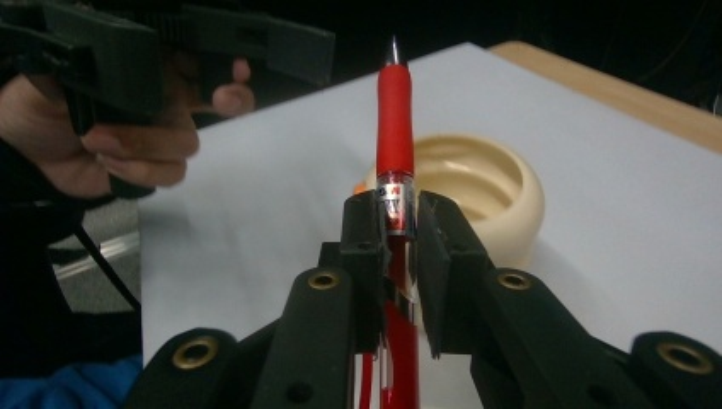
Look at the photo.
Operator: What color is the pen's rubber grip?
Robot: The pen's grip is red.
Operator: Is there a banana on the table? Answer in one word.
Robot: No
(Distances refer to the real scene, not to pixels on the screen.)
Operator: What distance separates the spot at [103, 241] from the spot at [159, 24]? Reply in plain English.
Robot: About 57.9 inches, straight-line.
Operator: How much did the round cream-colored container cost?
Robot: Can't tell from the photo.
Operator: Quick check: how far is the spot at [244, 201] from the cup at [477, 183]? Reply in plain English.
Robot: I'd say 8.9 inches.
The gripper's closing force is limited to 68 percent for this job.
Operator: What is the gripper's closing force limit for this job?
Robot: 68 percent
